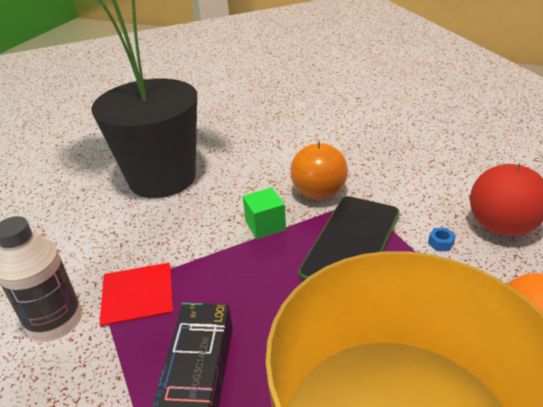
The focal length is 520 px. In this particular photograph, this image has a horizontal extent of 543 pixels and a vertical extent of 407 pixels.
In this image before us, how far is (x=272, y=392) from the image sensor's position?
12.88 inches

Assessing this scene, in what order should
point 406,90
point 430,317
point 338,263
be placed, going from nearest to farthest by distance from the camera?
point 338,263
point 430,317
point 406,90

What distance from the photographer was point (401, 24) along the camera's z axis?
3.891 feet

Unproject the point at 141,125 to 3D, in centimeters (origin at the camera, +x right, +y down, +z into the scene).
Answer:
(-15.4, -9.3, 61.1)

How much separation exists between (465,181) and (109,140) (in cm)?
46.7

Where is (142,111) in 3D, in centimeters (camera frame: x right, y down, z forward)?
(-16.1, -11.5, 64.1)

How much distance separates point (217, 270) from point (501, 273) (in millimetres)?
308

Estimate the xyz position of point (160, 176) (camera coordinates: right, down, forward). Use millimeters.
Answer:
(-146, -35, 674)

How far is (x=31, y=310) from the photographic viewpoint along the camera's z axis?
1.601 feet

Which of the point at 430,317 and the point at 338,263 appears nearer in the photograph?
the point at 338,263

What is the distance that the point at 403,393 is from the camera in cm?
44.3

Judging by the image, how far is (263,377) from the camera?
1.534ft

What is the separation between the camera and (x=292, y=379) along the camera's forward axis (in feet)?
1.430

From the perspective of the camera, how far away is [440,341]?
18.21 inches

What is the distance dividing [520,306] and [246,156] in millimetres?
474

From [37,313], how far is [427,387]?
365 millimetres

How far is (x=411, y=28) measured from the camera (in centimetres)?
116.1

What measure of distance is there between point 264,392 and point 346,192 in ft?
1.026

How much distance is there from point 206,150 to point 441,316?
1.516ft

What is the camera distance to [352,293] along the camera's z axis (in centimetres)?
44.1

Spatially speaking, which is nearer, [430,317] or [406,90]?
[430,317]

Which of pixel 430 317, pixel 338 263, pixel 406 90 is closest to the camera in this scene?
pixel 338 263
